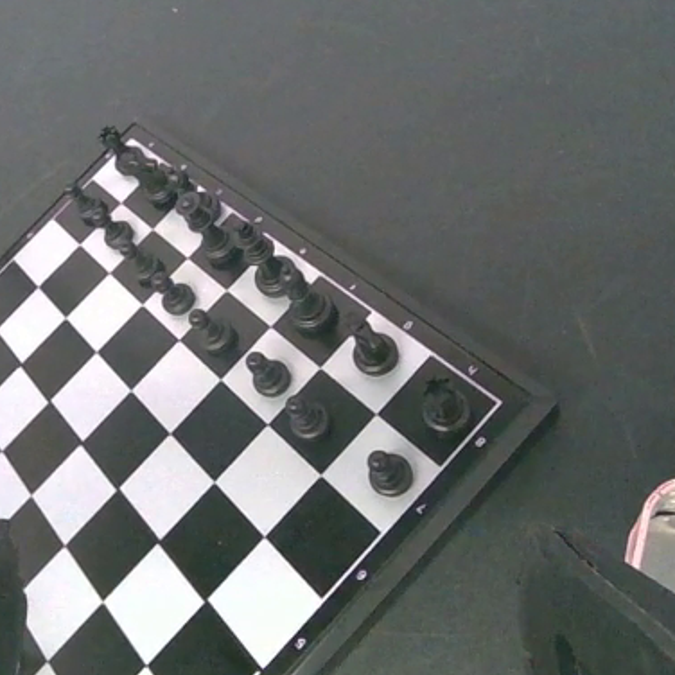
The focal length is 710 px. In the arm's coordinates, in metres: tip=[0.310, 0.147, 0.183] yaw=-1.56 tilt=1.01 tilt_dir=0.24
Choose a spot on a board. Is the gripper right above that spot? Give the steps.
Board: at (207, 550)
Where the gripper would land: (447, 661)
Error right in the picture ≈ -0.084 m
Error up in the picture ≈ 0.040 m
Picture right, in the arm's axes = (cos(yaw), sin(yaw)) = (cos(-1.56), sin(-1.56)) = (0.011, -1.000)
Picture up, in the arm's axes = (-sin(yaw), cos(yaw)) = (1.000, 0.011)
Move = error right × picture right + error up × picture up = -0.084 × (0.011, -1.000) + 0.040 × (1.000, 0.011) = (0.039, 0.084) m
Target = tip + move = (0.310, 0.147) + (0.039, 0.084) = (0.349, 0.231) m
Length of the move = √(0.039² + 0.084²) = 0.093 m
Lined up (within 0.02 m)? 0.093 ≥ 0.02, so no
